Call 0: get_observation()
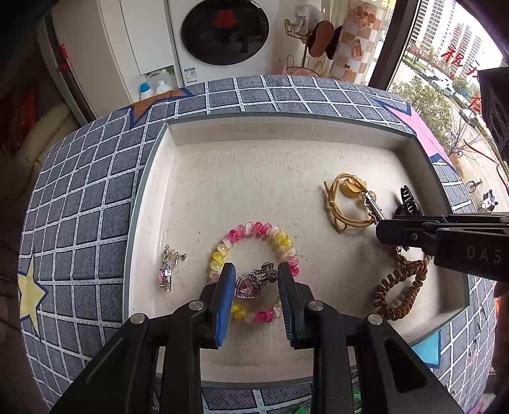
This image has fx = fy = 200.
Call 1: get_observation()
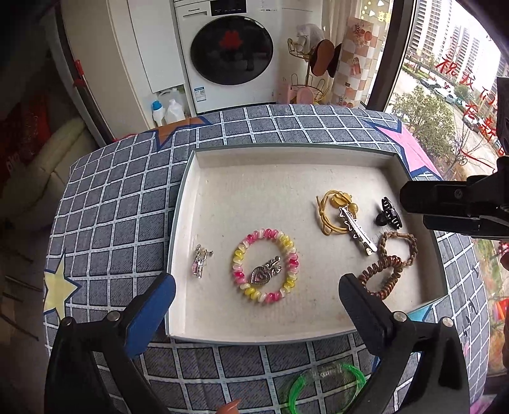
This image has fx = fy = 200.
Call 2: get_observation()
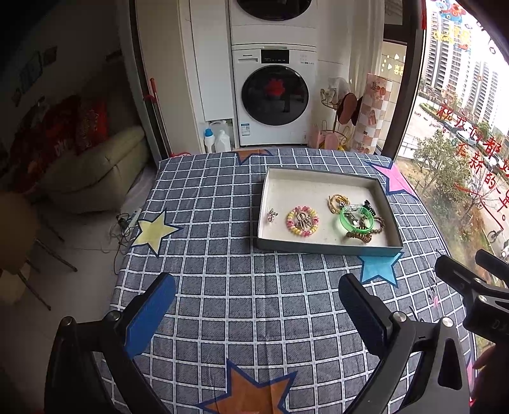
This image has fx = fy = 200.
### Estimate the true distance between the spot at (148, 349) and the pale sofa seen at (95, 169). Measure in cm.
The vector from the spot at (148, 349) to the pale sofa seen at (95, 169) has a length of 105.0 cm.

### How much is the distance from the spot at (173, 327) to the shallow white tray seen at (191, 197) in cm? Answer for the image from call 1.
The estimated distance from the shallow white tray seen at (191, 197) to the spot at (173, 327) is 14.3 cm.

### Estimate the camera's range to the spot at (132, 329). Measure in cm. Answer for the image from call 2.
The estimated depth of the spot at (132, 329) from the camera is 6.0 cm.

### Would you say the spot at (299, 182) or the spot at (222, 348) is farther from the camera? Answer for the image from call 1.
Of the spot at (299, 182) and the spot at (222, 348), the one with the larger depth is the spot at (299, 182).

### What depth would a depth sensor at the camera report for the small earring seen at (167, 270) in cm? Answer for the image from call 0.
The scene depth at the small earring seen at (167, 270) is 12.8 cm.

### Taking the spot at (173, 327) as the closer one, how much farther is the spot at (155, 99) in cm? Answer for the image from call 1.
Relative to the spot at (173, 327), the spot at (155, 99) is further back by 86.9 cm.

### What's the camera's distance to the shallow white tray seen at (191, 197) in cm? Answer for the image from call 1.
The shallow white tray seen at (191, 197) lies at roughly 22.1 cm from the camera.

